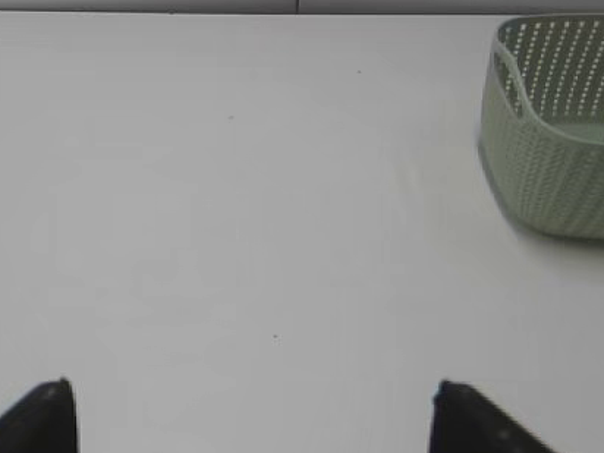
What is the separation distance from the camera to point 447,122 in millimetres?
575

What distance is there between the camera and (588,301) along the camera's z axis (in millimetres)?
449

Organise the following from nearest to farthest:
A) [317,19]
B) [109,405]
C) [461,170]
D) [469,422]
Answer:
[469,422] < [109,405] < [461,170] < [317,19]

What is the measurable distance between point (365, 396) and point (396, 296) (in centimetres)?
7.5

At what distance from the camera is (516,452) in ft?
0.312

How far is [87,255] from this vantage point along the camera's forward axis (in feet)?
1.429

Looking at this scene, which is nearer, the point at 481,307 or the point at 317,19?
the point at 481,307

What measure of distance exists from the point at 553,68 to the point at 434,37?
0.511ft

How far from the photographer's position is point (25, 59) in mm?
592

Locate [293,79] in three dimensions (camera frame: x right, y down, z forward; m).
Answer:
(-0.007, -0.122, 0.603)

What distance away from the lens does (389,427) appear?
37.1cm

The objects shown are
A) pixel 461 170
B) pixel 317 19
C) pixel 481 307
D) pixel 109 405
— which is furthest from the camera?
pixel 317 19

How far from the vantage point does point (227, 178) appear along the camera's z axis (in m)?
0.503

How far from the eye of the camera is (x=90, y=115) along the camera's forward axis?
54.3 cm

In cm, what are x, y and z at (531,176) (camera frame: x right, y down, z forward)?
(13.5, -2.9, 44.5)

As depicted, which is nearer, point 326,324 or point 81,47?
point 326,324

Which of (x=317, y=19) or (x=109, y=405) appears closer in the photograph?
(x=109, y=405)

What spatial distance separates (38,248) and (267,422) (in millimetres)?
184

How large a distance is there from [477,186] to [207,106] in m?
0.212

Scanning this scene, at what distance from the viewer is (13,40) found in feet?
2.005

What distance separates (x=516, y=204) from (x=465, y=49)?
0.790 feet

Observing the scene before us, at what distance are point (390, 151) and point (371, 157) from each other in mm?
17

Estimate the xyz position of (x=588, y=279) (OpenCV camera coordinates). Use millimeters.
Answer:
(174, 33, 463)
